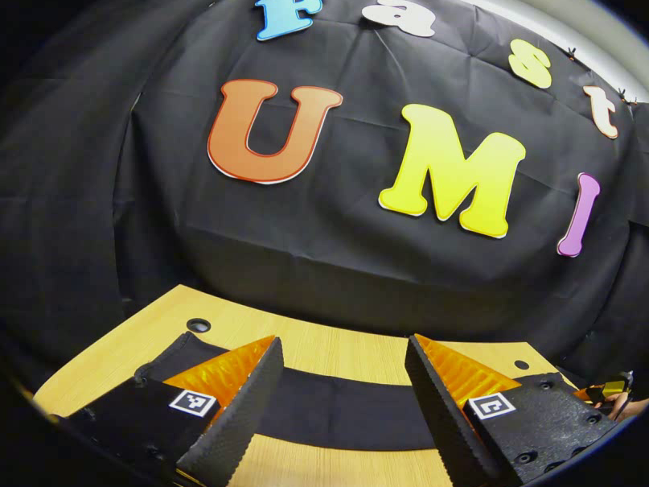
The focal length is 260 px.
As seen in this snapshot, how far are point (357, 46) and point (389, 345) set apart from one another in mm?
853

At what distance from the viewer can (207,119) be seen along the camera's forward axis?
52.5 centimetres

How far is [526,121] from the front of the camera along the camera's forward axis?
1.529 feet

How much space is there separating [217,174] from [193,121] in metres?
0.19

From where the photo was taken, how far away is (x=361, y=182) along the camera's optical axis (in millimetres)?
526

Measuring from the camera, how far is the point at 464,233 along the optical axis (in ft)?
1.75

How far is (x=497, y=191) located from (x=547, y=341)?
689 mm

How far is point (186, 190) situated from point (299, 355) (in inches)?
19.86

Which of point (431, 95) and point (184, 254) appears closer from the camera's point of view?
point (431, 95)

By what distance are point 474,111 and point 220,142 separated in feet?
2.05

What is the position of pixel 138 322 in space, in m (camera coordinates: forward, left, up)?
(0.405, 0.388, -0.183)

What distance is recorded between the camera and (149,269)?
0.64 m

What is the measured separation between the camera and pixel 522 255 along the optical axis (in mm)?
524

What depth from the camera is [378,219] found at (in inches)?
21.10

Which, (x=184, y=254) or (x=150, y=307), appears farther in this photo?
(x=184, y=254)

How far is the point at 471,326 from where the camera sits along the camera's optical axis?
60.0cm

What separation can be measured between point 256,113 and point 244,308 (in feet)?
1.75

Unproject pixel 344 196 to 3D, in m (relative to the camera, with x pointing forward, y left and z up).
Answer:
(0.534, -0.042, 0.114)

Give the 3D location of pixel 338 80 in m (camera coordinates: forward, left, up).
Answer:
(0.488, -0.023, 0.430)

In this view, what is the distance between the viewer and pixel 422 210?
1.729 ft
